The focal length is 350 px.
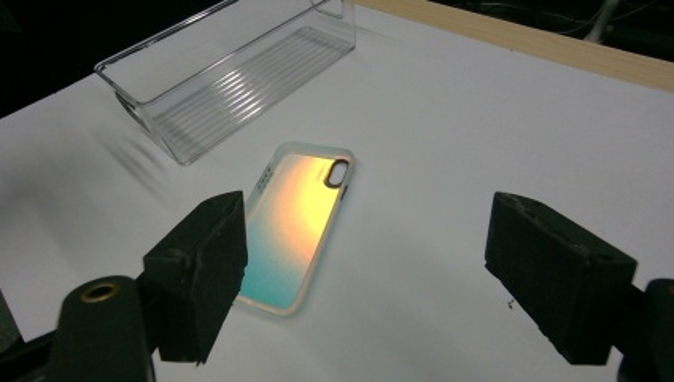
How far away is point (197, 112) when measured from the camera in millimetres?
368

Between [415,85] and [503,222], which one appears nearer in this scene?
[503,222]

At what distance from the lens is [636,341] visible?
0.062m

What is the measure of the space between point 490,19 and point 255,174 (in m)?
0.381

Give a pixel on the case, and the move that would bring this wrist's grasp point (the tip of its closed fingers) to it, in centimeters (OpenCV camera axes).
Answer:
[298,215], offset (-3.9, 1.3, 16.2)

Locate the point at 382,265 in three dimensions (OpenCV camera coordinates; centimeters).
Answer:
(3.2, 5.2, 24.1)

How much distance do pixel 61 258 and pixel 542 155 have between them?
40.0cm

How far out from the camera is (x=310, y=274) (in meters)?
0.242

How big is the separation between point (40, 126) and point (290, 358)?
0.389 metres

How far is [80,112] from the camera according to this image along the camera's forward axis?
0.393 meters

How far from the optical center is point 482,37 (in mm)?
430

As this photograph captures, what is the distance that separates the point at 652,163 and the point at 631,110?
63 mm

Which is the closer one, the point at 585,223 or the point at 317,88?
the point at 585,223

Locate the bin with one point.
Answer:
(231, 72)

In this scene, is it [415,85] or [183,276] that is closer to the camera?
[183,276]

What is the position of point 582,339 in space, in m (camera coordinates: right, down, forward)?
(0.048, 0.029, 0.067)

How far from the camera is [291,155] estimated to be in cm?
31.6

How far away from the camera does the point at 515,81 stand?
347mm

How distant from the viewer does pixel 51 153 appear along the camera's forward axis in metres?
0.352
